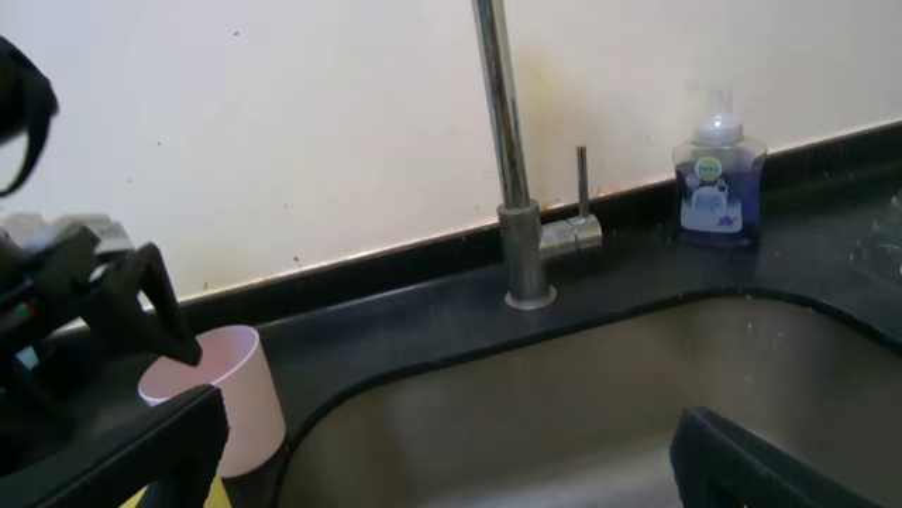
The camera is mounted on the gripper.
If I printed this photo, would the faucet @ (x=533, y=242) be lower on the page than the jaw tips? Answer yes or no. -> No.
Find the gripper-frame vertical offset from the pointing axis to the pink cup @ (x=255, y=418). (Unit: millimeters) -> It's 164mm down in the gripper's frame.
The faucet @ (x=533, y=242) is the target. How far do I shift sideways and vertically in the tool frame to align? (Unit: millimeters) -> Go 71mm to the right and 109mm down.
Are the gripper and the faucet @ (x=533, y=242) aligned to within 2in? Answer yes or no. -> No.
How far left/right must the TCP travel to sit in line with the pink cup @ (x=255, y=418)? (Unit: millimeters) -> 132mm to the left, roughly.
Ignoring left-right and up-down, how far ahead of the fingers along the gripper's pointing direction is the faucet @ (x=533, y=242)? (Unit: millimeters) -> The faucet @ (x=533, y=242): 308mm.
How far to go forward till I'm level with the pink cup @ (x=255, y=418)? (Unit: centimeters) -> 14.9cm in the pointing direction.
